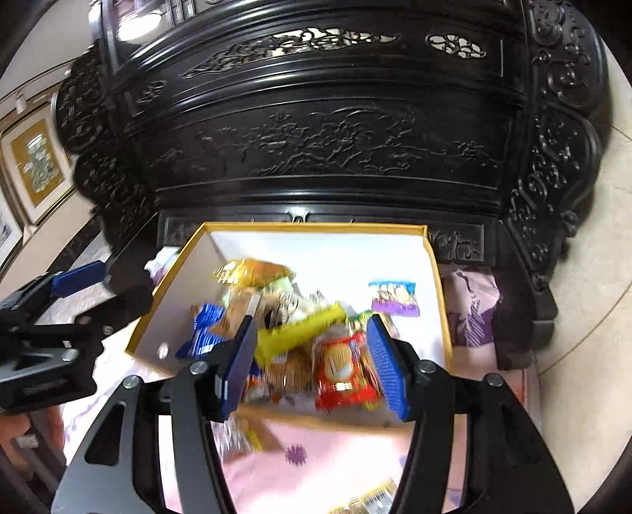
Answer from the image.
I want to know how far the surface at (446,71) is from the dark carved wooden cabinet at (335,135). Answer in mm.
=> 165 millimetres
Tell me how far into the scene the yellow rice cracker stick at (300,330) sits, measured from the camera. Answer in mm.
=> 256 millimetres
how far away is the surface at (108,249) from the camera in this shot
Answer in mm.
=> 316 millimetres
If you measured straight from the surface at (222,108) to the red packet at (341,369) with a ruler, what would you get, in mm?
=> 361 millimetres
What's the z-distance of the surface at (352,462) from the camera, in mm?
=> 195 millimetres
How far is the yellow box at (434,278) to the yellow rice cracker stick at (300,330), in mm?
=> 153 millimetres
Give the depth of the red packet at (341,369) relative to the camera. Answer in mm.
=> 237 millimetres
